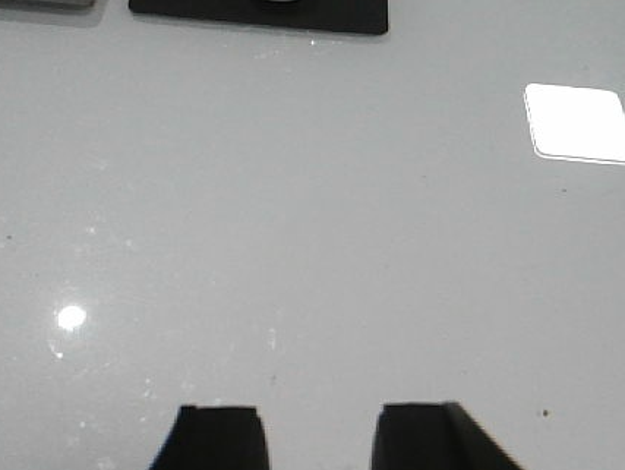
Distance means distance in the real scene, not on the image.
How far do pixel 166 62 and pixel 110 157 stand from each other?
4.10 inches

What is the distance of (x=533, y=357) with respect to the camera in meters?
0.418

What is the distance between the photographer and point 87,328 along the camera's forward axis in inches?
15.80

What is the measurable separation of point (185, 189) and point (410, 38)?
0.790 ft

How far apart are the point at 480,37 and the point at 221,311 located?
33.7cm

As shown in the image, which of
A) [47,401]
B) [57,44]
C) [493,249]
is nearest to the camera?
[47,401]

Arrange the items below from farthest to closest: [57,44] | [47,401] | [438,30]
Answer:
[438,30] → [57,44] → [47,401]

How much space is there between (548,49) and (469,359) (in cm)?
30.9

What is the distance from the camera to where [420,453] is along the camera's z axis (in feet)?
0.326

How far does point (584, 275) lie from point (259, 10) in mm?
327

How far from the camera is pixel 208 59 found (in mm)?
553

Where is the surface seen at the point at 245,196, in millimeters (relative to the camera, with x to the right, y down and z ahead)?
(-44, -25, 472)

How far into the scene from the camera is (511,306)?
1.439 ft

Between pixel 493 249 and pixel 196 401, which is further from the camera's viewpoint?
pixel 493 249

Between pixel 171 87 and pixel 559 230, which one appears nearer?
pixel 559 230

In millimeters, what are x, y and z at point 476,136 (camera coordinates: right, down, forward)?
(119, -71, 528)

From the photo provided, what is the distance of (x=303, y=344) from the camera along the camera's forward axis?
1.339ft

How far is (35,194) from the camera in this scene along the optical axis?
17.97 inches

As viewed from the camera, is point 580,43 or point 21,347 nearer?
point 21,347

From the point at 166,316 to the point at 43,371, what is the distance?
0.071 m

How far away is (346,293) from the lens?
43.3 centimetres

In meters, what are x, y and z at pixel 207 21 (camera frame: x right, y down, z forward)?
(-0.084, -0.169, 0.581)

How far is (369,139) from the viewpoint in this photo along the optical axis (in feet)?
1.695
